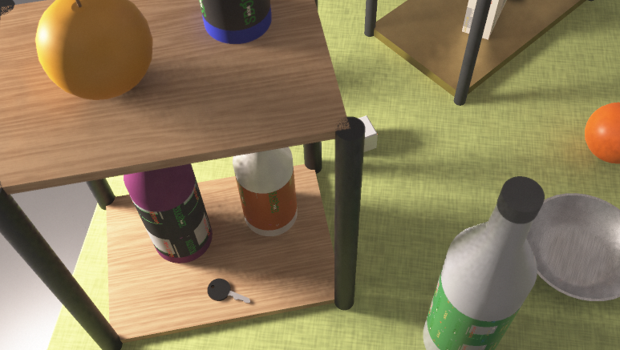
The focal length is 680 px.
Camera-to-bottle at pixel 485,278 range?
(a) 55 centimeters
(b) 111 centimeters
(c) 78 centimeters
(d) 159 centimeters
(a)
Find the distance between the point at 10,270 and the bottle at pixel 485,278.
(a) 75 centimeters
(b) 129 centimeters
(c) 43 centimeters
(b)
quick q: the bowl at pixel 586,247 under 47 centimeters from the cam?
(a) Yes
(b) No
(b)
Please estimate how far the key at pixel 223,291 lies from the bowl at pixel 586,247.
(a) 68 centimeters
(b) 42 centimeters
(b)
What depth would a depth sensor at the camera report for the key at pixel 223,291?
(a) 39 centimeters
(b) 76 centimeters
(b)
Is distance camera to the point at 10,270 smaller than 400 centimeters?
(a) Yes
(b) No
(a)
